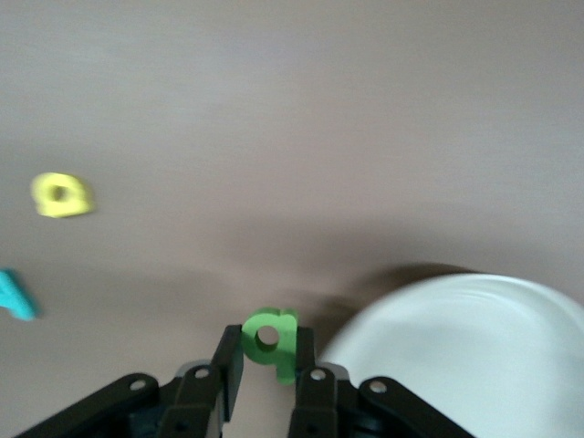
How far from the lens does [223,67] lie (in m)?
0.20

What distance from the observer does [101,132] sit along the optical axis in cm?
20.8

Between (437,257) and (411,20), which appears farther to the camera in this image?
(437,257)

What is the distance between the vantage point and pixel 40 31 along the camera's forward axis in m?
0.20

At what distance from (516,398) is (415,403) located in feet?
0.63

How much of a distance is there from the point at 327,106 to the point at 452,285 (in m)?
0.13

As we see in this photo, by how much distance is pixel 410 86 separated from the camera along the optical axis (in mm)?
209

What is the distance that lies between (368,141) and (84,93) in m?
0.17

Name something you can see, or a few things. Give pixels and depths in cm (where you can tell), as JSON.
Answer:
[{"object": "beige plate", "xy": [430, 301], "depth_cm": 22.0}, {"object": "dark green letter", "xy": [270, 343]}]

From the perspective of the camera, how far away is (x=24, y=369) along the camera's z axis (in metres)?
0.23

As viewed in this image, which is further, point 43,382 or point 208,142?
point 43,382

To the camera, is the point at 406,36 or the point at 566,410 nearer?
the point at 406,36

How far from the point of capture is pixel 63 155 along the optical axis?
0.689ft

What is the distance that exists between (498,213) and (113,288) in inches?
9.82

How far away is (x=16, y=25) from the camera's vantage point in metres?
0.20

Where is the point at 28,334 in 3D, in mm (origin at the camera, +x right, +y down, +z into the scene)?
(-173, 74, 227)

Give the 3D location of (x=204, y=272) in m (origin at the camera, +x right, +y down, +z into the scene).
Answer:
(-0.057, 0.033, 0.224)

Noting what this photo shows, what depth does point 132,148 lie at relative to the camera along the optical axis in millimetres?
210
